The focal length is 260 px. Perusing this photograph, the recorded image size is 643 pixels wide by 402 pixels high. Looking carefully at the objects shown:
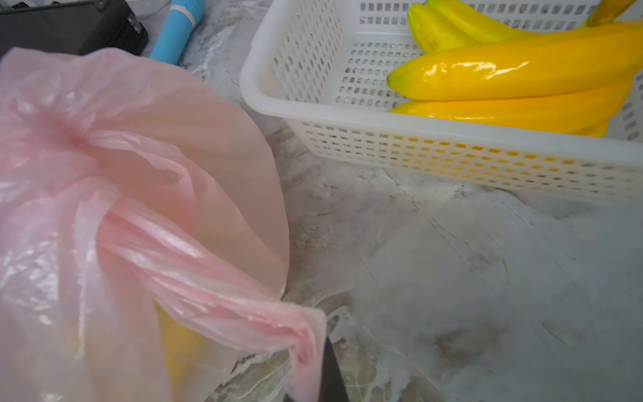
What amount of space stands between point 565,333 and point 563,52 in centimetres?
18.0

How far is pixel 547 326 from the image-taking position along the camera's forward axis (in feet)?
0.631

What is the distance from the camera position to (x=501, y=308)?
201mm

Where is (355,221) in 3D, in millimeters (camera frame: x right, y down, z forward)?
(33, 18, 247)

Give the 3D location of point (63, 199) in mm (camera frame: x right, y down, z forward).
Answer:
(-89, 0, 86)

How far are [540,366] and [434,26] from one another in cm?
29.6

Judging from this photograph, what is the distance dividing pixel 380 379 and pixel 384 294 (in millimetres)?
58

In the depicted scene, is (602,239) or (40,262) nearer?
(40,262)

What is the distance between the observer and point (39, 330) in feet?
0.267

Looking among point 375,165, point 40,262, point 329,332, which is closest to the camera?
point 40,262

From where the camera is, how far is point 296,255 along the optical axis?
0.241 meters

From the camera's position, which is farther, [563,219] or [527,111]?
[563,219]

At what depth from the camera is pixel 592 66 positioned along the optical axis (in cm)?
16.4

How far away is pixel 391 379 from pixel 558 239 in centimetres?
17.4

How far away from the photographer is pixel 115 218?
8.8 cm

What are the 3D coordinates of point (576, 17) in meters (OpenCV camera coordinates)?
(0.260, -0.175, 0.269)

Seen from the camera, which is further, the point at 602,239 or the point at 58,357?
the point at 602,239

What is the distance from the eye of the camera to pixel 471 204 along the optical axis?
23.8cm

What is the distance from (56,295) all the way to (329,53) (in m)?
0.308

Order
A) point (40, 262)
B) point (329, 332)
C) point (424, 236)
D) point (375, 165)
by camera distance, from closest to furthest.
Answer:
point (40, 262), point (329, 332), point (424, 236), point (375, 165)

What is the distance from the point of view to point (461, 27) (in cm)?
27.0

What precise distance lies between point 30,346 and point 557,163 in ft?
0.885

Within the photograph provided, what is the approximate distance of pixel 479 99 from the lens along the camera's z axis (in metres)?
0.190
